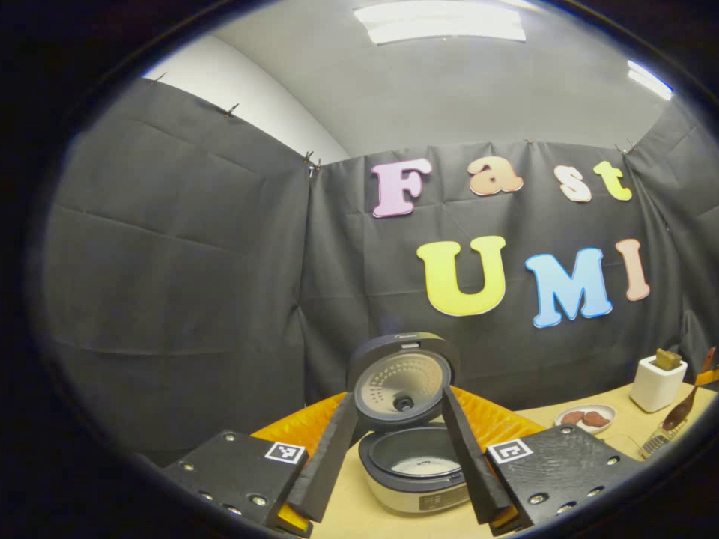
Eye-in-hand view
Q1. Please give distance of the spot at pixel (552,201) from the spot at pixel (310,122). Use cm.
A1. They're about 218.2 cm apart.

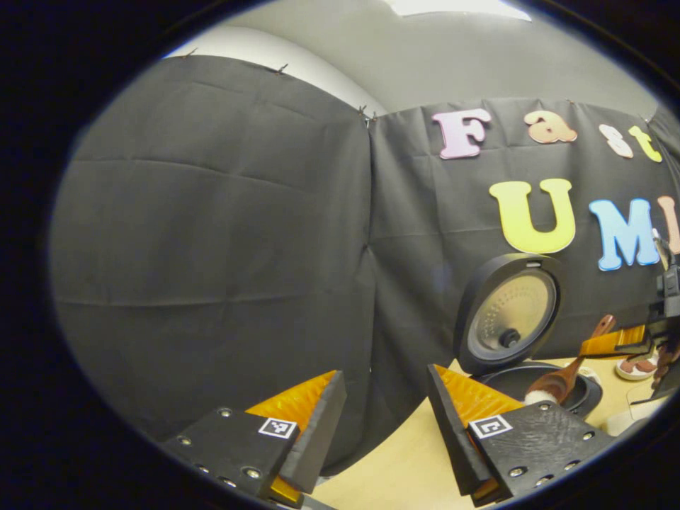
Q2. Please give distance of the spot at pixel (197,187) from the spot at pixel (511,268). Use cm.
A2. They're about 70.3 cm apart.

